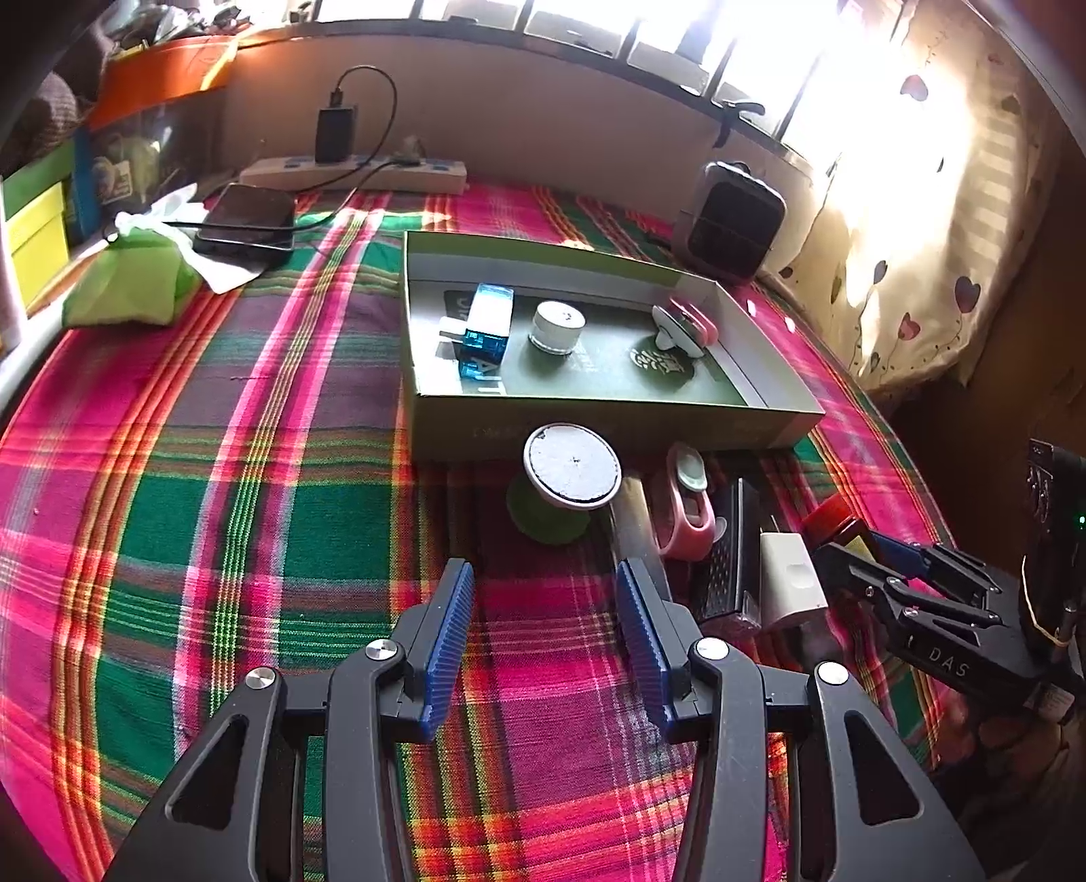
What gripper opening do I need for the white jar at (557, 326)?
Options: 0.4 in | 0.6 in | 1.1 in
1.1 in
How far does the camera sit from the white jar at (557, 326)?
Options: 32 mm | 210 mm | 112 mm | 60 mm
210 mm
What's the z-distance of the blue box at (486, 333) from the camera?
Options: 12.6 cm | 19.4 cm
19.4 cm
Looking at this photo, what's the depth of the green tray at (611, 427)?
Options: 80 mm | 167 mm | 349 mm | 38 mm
167 mm
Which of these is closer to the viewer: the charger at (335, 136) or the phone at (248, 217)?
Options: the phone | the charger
the phone
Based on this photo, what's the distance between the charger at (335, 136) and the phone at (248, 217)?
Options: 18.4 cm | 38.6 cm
18.4 cm
